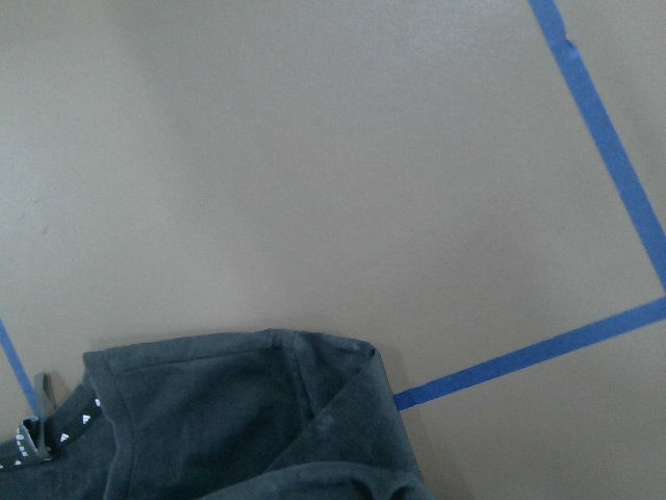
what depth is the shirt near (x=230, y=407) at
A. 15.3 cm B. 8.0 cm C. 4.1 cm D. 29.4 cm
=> D
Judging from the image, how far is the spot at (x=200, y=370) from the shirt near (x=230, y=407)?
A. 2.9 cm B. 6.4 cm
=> A
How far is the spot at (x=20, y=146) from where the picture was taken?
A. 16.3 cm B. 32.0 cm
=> B
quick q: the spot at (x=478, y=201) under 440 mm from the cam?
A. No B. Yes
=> B
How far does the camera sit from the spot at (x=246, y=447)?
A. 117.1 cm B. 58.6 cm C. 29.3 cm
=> C
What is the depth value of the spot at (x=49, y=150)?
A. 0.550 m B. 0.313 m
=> B
